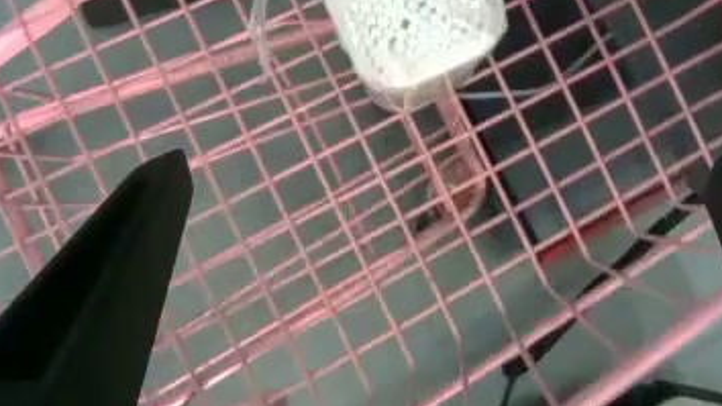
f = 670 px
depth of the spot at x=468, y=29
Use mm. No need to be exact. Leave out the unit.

258

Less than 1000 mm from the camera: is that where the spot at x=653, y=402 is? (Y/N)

Y.

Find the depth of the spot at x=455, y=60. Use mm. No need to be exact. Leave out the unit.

259

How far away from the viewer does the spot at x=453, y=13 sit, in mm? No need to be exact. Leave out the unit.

257

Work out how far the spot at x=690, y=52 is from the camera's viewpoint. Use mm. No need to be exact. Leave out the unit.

439

